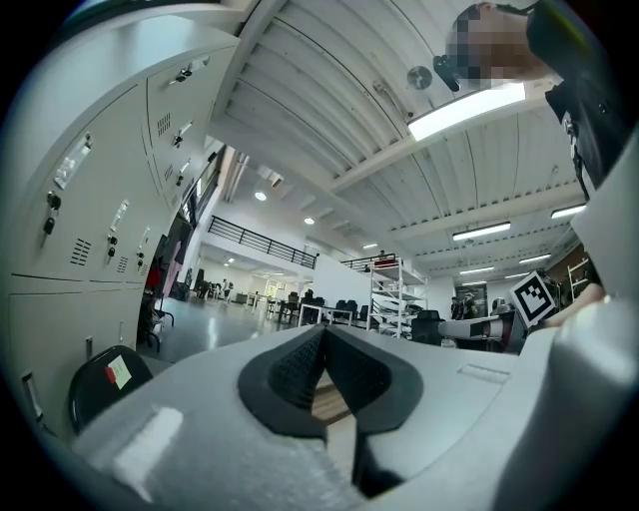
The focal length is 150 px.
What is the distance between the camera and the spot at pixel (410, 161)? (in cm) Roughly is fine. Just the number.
161
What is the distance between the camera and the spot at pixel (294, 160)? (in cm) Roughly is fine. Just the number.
178
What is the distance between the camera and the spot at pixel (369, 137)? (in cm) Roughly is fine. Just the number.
146
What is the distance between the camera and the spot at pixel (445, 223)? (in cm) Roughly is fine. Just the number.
245
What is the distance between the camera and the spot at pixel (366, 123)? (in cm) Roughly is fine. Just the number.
130
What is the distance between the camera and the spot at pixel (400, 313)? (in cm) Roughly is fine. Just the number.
208
